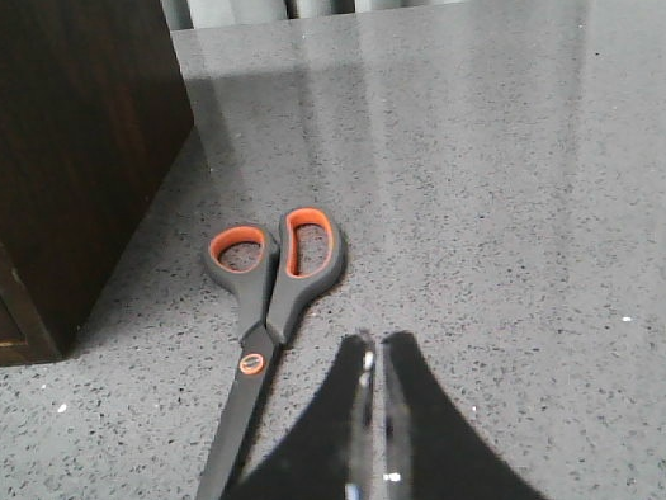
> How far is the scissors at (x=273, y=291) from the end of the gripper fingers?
The gap from the gripper tips to the scissors at (x=273, y=291) is around 201 millimeters.
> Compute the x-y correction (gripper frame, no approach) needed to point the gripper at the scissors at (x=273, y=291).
In the tool frame, pointing the fingers straight at the scissors at (x=273, y=291) calls for a shift of 50 millimeters to the left and 77 millimeters down.
